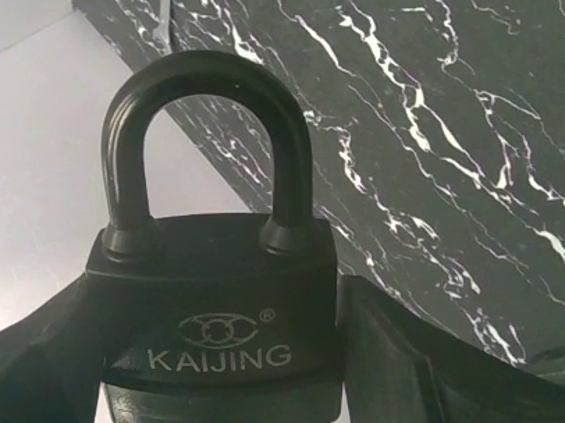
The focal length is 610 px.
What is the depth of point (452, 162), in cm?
40.5
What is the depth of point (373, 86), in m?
0.425
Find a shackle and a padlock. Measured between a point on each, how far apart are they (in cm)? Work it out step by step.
Shackle: pixel (191, 73), depth ≈ 12.1 cm
Padlock: pixel (210, 283), depth ≈ 12.8 cm
Offset in the image plane ≈ 4.3 cm
Depth offset = 12.8 - 12.1 = 0.7 cm
Distance = √(offset in the image plane² + depth offset²) = √(4.3² + 0.7²) = 4.4 cm
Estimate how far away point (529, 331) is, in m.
0.446
